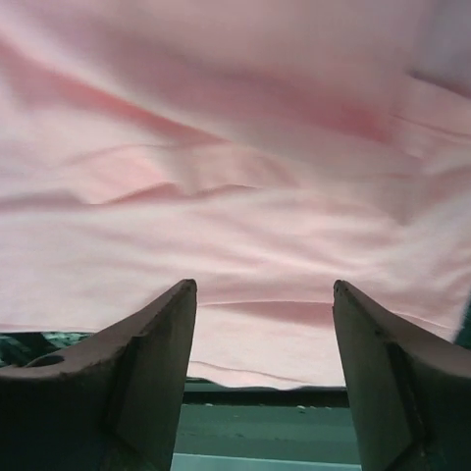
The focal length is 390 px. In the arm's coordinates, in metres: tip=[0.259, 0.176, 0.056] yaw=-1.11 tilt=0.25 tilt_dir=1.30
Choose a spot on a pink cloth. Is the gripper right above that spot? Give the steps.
Pink cloth: pixel (266, 151)
Where the gripper would land: (281, 216)
Error right in the picture ≈ -0.006 m
Error up in the picture ≈ 0.034 m
Picture right, in the arm's axes = (cos(yaw), sin(yaw)) = (cos(-1.11), sin(-1.11)) = (0.445, -0.896)
Picture up, in the arm's axes = (-sin(yaw), cos(yaw)) = (0.896, 0.445)
Move = error right × picture right + error up × picture up = -0.006 × (0.445, -0.896) + 0.034 × (0.896, 0.445) = (0.028, 0.021) m
New position = tip + move = (0.259, 0.176) + (0.028, 0.021) = (0.287, 0.197) m
Length of the move = √(0.028² + 0.021²) = 0.035 m
Lined up (within 0.02 m)? 0.035 ≥ 0.02, so no
